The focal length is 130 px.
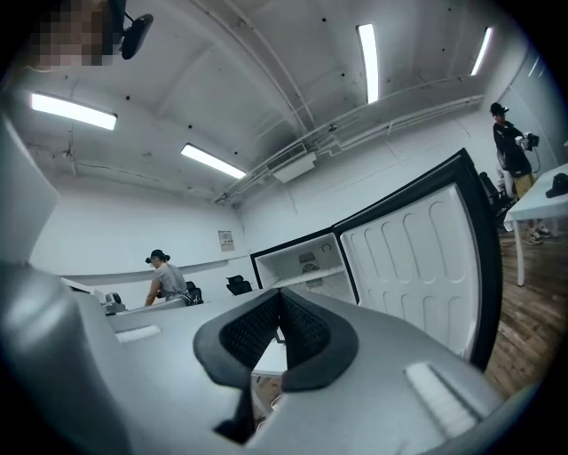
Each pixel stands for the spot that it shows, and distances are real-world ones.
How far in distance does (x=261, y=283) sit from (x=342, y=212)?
2.568m

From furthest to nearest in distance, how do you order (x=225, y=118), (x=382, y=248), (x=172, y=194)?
(x=172, y=194) → (x=225, y=118) → (x=382, y=248)

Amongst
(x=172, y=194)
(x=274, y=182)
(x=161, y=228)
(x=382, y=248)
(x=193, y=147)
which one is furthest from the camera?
(x=274, y=182)

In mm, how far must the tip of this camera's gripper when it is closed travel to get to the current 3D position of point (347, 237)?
364

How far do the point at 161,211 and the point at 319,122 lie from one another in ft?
12.446

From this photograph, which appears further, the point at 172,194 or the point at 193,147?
the point at 172,194

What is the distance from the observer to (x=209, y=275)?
2.625 meters

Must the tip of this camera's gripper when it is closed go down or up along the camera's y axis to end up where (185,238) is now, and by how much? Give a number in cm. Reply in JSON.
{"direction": "down", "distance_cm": 23.3}

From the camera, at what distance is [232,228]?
11.970 ft

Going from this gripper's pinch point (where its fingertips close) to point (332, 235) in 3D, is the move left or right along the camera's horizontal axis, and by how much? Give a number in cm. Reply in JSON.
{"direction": "right", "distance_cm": 20.4}

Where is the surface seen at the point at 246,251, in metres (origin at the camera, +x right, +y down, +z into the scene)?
(-1.073, 0.788, 3.793)

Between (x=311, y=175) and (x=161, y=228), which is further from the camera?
(x=311, y=175)

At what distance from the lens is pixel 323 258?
0.694 metres

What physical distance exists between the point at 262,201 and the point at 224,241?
1.464 metres

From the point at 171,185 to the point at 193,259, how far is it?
1649 mm

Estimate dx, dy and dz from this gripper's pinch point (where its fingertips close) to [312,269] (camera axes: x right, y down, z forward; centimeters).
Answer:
(17.0, 19.3, 59.8)

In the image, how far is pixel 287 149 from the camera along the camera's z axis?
2.379 metres

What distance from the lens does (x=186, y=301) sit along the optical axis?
1433mm

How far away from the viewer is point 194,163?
2.287 metres

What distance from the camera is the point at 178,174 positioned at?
2.348 m

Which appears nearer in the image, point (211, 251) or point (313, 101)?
point (313, 101)

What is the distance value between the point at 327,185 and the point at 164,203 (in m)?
3.543

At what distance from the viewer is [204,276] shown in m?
2.511

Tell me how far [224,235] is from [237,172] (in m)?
1.774

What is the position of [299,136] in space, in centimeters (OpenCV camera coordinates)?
(34.6, -185.6, 250.3)

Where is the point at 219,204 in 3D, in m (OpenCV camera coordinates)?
(-1.783, -0.566, 3.544)

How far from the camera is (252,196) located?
149.32 inches
